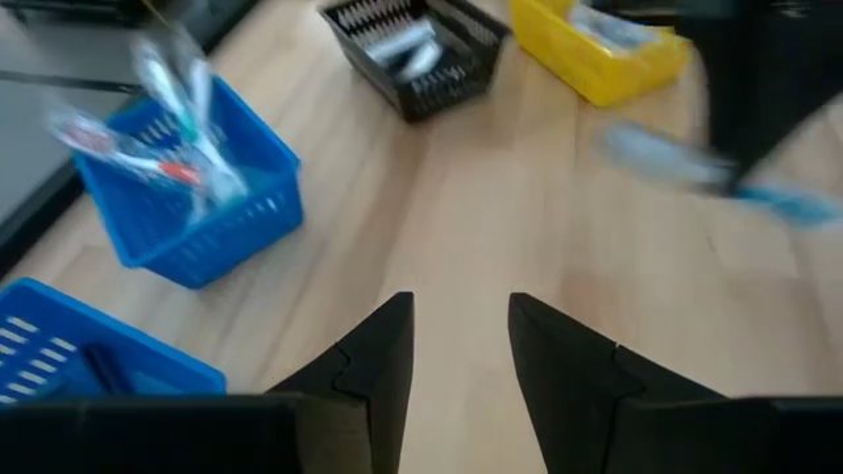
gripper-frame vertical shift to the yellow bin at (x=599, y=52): 79 mm up
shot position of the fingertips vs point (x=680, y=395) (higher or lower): higher
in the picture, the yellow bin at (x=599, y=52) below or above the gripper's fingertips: above
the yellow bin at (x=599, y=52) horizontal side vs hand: right
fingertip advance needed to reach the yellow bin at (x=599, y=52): 237 mm
